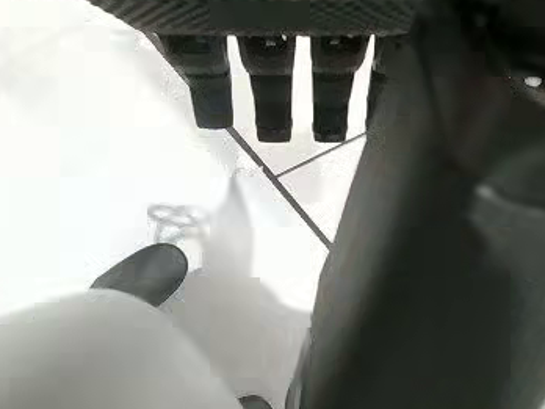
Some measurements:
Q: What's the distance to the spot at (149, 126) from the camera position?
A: I'd estimate 58.6 centimeters.
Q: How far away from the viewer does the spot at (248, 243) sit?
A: Roughly 61.9 centimeters from the viewpoint.
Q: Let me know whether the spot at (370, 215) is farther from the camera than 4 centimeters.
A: yes
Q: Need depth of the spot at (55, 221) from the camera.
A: 61.9 centimeters, roughly.
